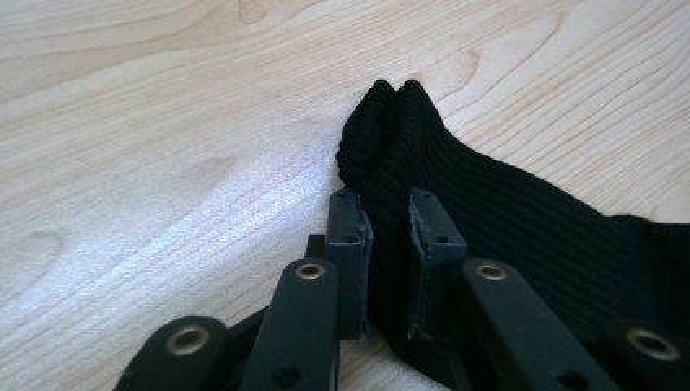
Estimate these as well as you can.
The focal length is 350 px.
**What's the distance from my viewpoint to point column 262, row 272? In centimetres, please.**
10.4 cm

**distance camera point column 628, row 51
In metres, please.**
0.178 m

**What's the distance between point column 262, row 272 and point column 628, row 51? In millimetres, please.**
208 mm

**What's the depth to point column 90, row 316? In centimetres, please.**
9.2 cm

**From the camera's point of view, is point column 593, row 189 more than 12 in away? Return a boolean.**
False

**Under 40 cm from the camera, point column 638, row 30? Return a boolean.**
True

